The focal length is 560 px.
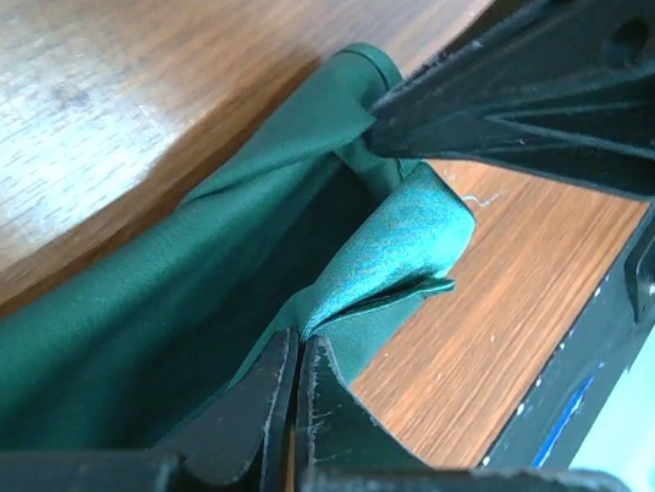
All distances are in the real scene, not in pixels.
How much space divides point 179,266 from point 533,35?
0.100 m

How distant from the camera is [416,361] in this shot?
260 millimetres

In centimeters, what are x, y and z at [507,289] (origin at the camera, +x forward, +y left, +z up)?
(30.8, -9.9, -2.4)

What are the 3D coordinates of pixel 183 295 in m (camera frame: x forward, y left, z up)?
(0.154, 0.039, -0.013)

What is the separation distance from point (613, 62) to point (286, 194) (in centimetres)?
9.6

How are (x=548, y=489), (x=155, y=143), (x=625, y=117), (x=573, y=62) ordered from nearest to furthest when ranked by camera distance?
(x=548, y=489) → (x=573, y=62) → (x=625, y=117) → (x=155, y=143)

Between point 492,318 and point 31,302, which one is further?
point 492,318

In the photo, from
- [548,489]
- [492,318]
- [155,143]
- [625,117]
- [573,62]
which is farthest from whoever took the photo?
[492,318]

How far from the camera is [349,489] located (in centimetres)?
3.2

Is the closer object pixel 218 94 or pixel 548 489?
pixel 548 489

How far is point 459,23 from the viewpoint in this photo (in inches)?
9.10

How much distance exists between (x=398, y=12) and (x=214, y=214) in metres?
0.109

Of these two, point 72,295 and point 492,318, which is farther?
point 492,318

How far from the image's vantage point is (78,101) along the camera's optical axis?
0.442 ft

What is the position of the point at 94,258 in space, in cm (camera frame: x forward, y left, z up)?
(14.5, 6.0, -0.3)

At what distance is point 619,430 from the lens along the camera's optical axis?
0.509m

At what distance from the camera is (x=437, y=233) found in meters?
0.169

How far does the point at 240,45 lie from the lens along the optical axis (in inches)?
6.39

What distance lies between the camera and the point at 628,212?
0.421m

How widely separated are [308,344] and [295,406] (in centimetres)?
3.4

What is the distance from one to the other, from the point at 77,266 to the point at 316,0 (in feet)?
0.354

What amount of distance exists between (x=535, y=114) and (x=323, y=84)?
0.198 feet

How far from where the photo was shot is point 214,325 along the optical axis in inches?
6.48
